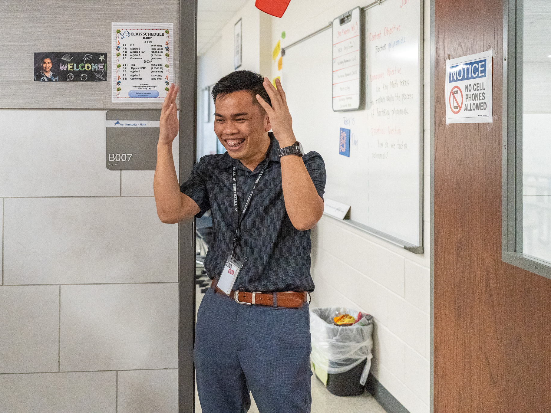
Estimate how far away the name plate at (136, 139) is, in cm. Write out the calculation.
Edge pixels: (133, 110), (133, 169)
Actual size ≈ 19.6 cm
Size in pixels = 169 - 110 = 59 px
Focal length ≈ 500 px
Depth = focal length * actual size / size in pixels = 500 * 19.6 / 59 = 166.1 cm
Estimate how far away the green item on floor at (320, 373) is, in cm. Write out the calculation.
Edge pixels: (311, 362), (327, 380)
Actual size ≈ 14.0 cm
Size in pixels = sqrt((327 - 311)^2 + (380 - 362)^2) = 24 px
Depth = focal length * actual size / size in pixels = 500 * 14.0 / 24 = 291.7 cm
